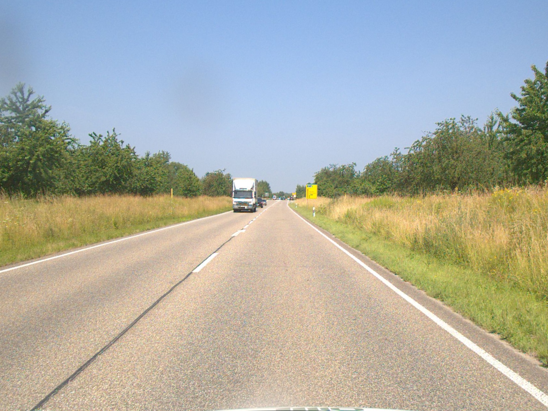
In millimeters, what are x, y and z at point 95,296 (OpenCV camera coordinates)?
(-2814, 1368, 8837)

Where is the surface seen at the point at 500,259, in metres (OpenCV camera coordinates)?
(4.94, 1.12, 11.95)

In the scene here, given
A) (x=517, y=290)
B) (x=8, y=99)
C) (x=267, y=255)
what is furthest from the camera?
(x=8, y=99)

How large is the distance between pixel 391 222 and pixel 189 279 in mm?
12841

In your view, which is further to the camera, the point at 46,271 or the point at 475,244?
the point at 475,244

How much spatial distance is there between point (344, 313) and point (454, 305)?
74.7 inches

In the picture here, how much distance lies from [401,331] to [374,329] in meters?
0.33

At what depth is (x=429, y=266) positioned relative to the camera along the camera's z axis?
12835 millimetres

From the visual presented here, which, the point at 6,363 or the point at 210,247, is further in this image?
the point at 210,247

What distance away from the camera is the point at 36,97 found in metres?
38.2

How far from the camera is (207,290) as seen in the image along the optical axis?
9424 millimetres

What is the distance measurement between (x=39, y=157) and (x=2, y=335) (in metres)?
34.7

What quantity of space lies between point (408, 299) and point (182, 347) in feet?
13.7

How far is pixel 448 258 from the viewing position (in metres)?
14.6

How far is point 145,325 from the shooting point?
680 cm

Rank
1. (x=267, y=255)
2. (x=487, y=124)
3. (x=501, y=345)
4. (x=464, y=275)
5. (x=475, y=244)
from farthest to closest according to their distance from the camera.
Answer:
(x=487, y=124) > (x=267, y=255) > (x=475, y=244) > (x=464, y=275) > (x=501, y=345)

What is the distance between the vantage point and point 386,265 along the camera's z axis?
1304 cm

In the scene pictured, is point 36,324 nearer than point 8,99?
Yes

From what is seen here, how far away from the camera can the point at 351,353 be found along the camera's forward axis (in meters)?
5.60

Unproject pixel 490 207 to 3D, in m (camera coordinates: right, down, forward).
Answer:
(6.21, 0.05, 15.69)

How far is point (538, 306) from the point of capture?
27.4ft

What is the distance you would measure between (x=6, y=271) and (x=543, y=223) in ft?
37.4

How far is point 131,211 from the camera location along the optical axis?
31.8 meters
